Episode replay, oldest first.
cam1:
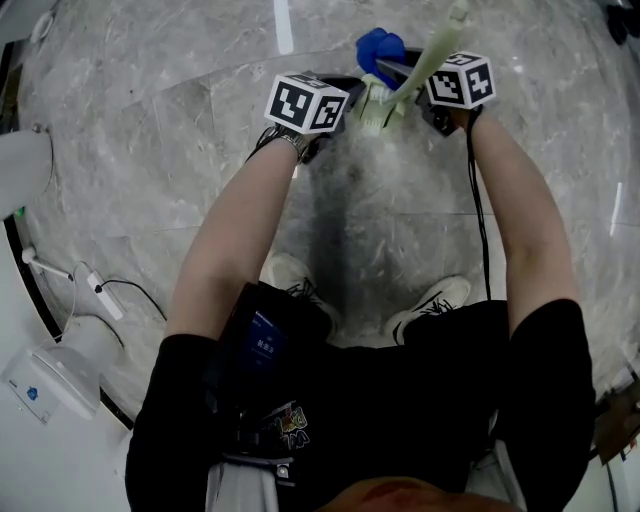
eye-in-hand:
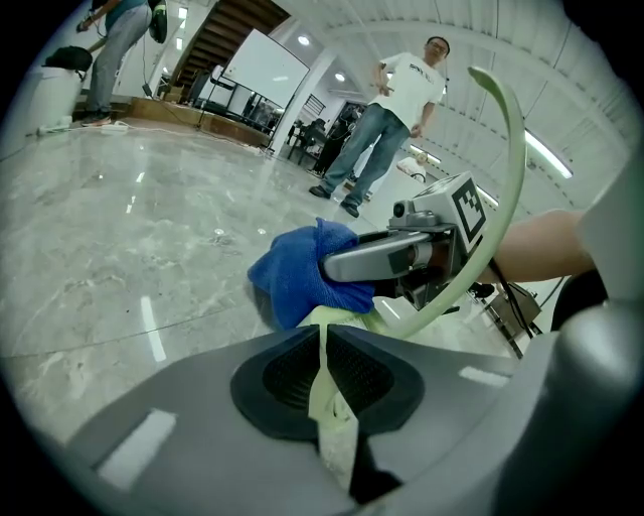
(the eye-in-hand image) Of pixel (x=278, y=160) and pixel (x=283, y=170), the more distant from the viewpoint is pixel (x=278, y=160).
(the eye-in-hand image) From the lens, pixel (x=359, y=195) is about 121 cm away.
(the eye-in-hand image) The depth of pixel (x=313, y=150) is 318 cm.
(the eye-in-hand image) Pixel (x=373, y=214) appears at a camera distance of 140 cm.
